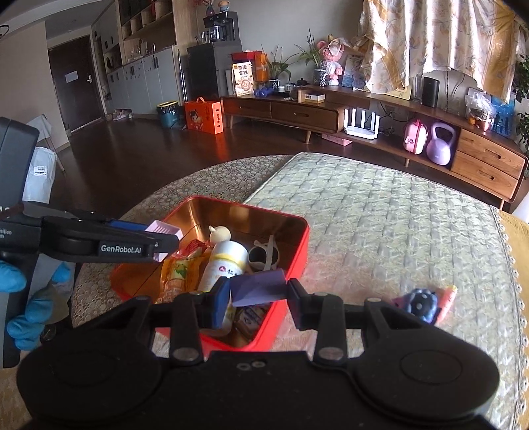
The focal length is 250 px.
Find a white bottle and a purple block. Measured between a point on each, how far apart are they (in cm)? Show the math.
White bottle: at (228, 259), depth ≈ 27.2 cm
Purple block: at (261, 287), depth ≈ 14.1 cm
Offset across the image ≈ 3.6 cm
Depth offset = 27.2 - 14.1 = 13.1 cm
Distance = √(offset across the image² + depth offset²) = √(3.6² + 13.1²) = 13.6 cm
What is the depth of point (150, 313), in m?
0.080
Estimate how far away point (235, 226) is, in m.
0.362
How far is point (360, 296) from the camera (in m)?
0.277
